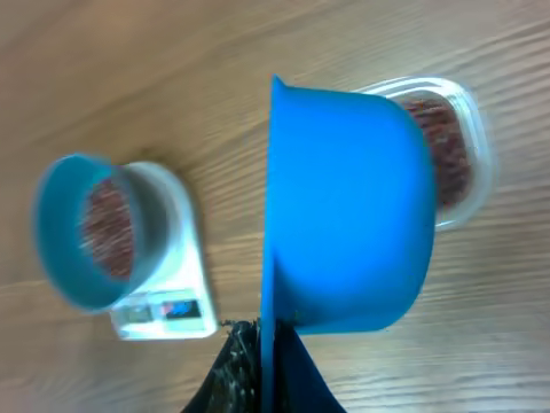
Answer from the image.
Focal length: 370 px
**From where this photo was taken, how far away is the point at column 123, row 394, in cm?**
52.7 centimeters.

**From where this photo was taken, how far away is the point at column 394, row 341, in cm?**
36.1 centimeters.

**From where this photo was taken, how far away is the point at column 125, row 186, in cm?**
35.6 centimeters.

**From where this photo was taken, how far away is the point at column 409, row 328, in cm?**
35.4 centimeters.

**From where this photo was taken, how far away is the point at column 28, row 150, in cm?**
58.1 centimeters.

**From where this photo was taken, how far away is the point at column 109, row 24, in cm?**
48.8 centimeters.

